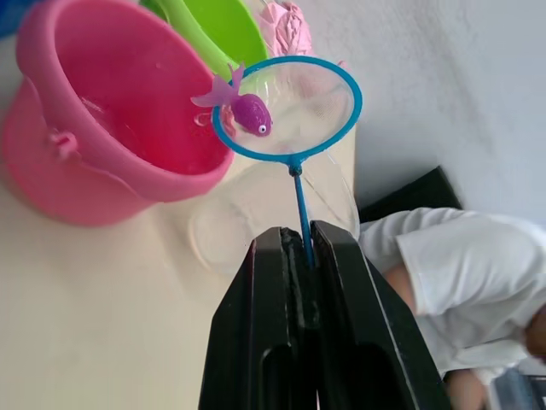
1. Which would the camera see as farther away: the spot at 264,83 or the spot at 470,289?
spot at 470,289
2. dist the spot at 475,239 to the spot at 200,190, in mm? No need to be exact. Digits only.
725
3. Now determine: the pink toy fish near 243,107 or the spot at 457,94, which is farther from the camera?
spot at 457,94
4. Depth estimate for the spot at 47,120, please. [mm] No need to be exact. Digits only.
137
